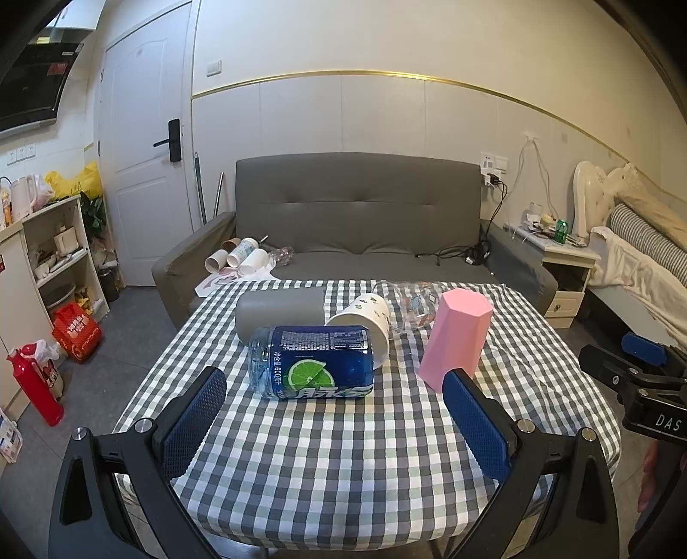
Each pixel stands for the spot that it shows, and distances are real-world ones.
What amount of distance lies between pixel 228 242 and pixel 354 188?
617 mm

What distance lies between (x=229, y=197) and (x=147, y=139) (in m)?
0.727

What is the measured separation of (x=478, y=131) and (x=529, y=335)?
118.6 centimetres

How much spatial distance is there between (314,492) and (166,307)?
908 mm

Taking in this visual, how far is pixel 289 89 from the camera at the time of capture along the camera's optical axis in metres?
0.983

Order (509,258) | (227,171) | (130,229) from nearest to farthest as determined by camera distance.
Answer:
(509,258) < (227,171) < (130,229)

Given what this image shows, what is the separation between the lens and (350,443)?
0.206 m

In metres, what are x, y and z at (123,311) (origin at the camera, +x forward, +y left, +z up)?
(1.342, 1.397, -0.115)

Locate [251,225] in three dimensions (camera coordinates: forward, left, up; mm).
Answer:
(1191, 393, 327)

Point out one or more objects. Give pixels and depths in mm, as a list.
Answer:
- blue bottle (311, 361): 221 mm
- grey cup (279, 312): 283 mm
- white paper cup (365, 323): 260 mm

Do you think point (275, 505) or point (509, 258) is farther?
point (509, 258)

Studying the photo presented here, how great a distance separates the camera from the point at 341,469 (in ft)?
0.599

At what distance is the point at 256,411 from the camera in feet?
0.773

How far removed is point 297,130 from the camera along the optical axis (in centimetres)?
108.9

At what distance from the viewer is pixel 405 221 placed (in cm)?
112.5

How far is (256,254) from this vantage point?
1.038 metres

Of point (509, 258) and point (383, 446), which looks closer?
point (383, 446)

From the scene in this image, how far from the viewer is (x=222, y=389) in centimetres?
10.0
